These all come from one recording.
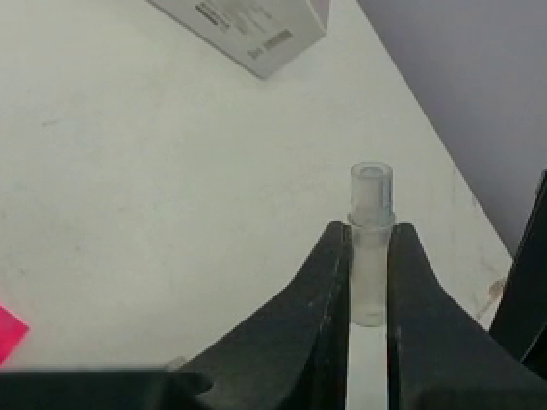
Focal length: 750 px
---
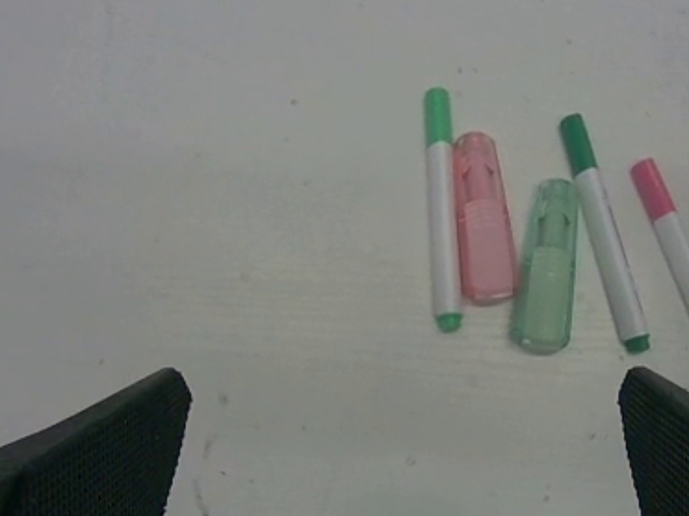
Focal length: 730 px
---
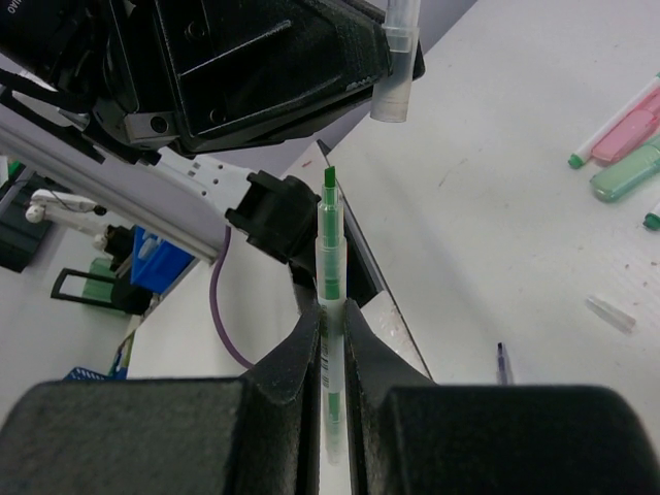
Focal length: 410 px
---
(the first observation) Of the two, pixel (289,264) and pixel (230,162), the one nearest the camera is pixel (289,264).
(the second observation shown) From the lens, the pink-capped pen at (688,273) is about 33 cm away.
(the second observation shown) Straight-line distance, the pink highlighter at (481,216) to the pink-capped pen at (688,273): 10 cm.
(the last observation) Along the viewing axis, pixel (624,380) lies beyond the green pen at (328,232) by 13 cm.
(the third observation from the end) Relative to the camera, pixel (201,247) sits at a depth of 49 cm.
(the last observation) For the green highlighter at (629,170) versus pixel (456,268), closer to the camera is the green highlighter at (629,170).
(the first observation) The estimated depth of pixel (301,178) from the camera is 58 cm.
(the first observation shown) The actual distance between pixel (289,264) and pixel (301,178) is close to 46 cm.
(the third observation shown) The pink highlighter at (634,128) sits 33 cm from the camera.
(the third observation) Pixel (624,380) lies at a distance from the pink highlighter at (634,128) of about 20 cm.
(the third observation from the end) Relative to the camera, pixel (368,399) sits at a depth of 52 cm.
